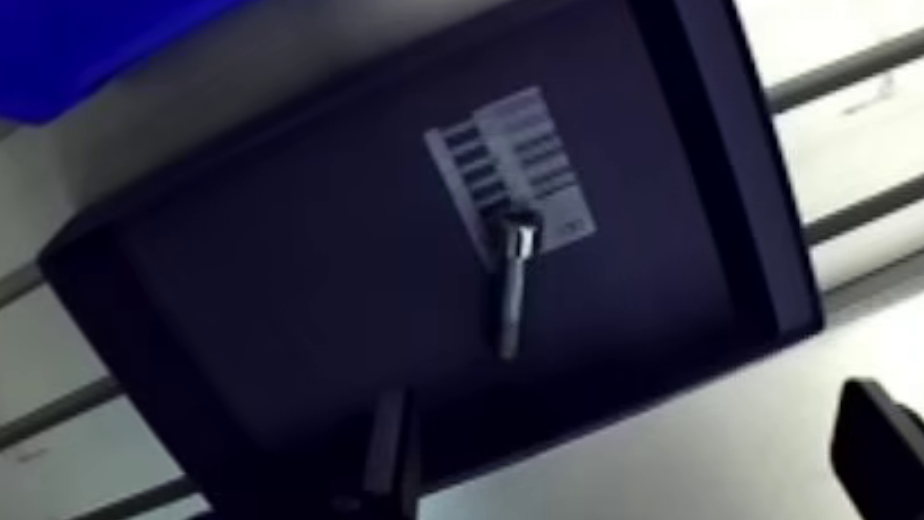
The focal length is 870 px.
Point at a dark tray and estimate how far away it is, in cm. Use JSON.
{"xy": [276, 281], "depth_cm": 26.8}
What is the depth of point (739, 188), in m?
0.24
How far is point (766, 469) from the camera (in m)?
0.31
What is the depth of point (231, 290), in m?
0.27
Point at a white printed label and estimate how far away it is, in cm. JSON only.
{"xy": [498, 154], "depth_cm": 25.1}
